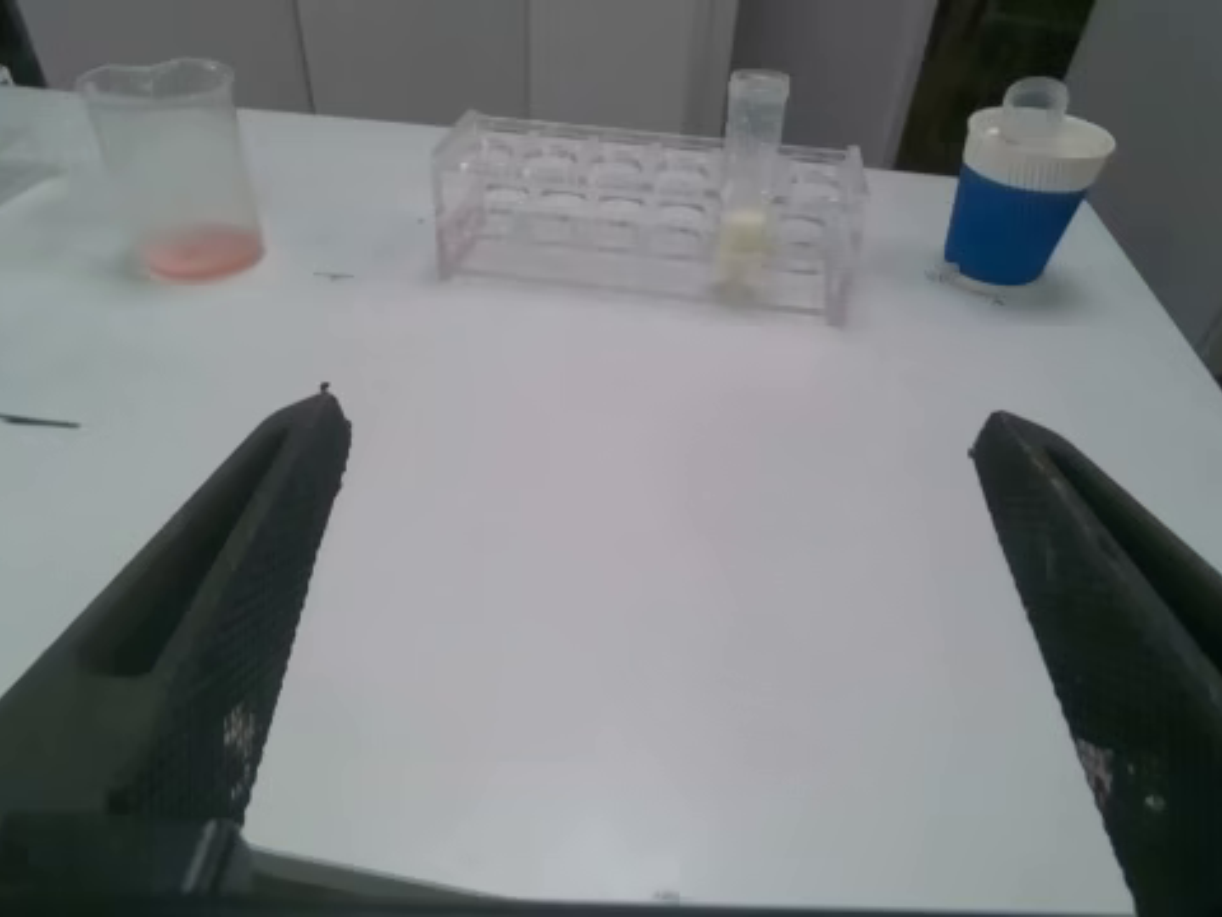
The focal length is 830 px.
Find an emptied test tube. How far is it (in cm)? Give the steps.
Pixel: (759, 87)
Edges: (740, 294), (760, 71)
Apparent size = √((760 − 740)² + (294 − 71)²) = 224 px
True size ≈ 11.7 cm
Distance = focal length × true size / apparent size = 830 × 11.7 / 224 = 43.4 cm
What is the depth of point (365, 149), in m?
0.636
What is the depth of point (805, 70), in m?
1.166
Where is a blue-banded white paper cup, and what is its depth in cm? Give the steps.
Pixel: (1037, 151)
Edges: (965, 154), (1071, 215)
Apparent size = √((1071 − 965)² + (215 − 154)²) = 122 px
True size ≈ 6.8 cm
Distance = focal length × true size / apparent size = 830 × 6.8 / 122 = 46.3 cm
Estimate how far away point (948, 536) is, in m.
0.343
